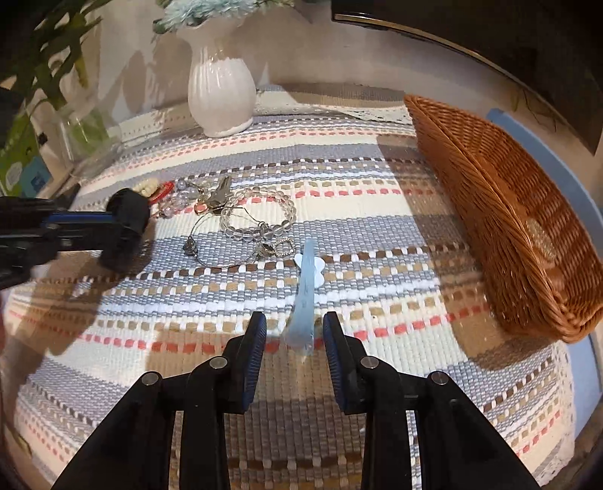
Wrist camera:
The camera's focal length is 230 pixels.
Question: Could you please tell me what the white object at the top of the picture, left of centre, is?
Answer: A white vase holding flowers.

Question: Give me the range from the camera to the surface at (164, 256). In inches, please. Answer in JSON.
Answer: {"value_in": 6.5}

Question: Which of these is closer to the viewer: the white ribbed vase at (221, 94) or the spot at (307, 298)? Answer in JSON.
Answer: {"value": "spot at (307, 298)"}

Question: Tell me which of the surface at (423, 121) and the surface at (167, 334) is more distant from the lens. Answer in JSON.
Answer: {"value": "surface at (423, 121)"}

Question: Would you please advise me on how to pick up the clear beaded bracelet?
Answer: Grip it gently by a few beads and lift it slowly, so that it doesn't snag on the jewellery and key beside it.

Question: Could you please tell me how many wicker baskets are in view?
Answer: There is one wicker basket in view.

